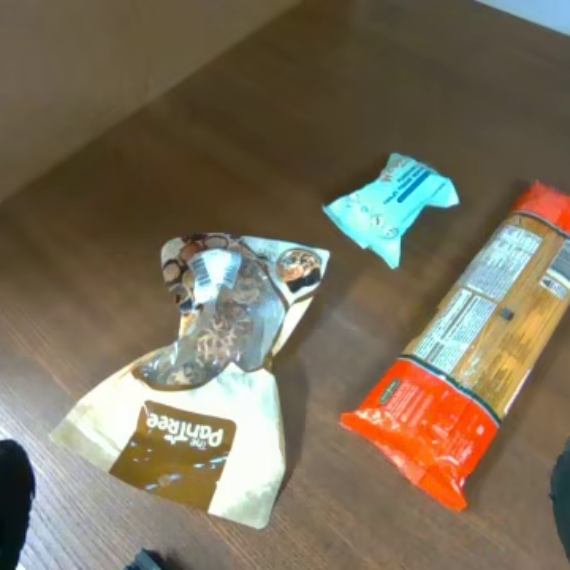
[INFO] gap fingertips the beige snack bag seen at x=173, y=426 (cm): 28.2
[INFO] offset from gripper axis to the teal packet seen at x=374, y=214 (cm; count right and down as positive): (5.7, 6.6)
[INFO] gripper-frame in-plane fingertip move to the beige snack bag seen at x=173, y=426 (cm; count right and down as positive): (-9.2, 17.1)
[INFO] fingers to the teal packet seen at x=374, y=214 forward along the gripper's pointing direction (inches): 13.8
